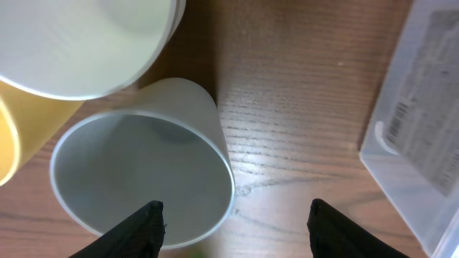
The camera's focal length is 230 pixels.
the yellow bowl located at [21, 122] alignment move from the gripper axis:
left: 8 centimeters, up: 4 centimeters
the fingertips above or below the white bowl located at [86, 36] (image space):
below
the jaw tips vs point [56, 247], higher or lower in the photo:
higher
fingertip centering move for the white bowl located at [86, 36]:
left: 7 centimeters, up: 6 centimeters
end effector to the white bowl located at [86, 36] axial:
5 centimeters
